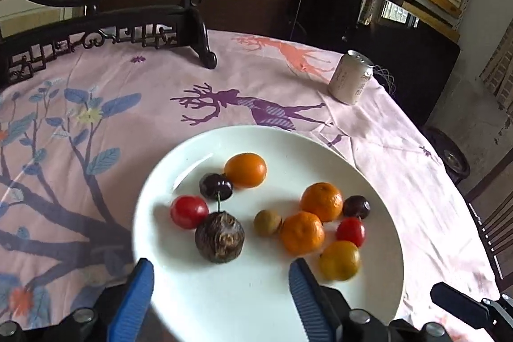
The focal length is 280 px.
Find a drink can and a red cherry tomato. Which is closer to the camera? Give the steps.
Drink can: pixel (351, 77), depth ≈ 40.6 cm
Red cherry tomato: pixel (189, 211), depth ≈ 21.7 cm
Comparison: 21.7 < 40.6
Closer: red cherry tomato
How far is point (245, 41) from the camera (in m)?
0.535
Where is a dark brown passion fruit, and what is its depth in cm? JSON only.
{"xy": [219, 238], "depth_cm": 20.4}
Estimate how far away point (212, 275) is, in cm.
21.6
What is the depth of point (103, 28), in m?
0.354
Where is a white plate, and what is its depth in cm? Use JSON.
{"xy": [265, 333], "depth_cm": 19.3}
